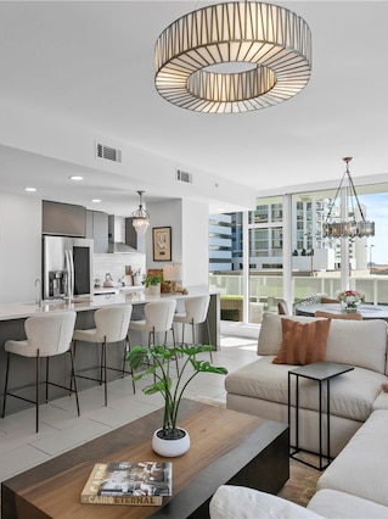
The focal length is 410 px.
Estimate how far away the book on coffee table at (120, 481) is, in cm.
164.2
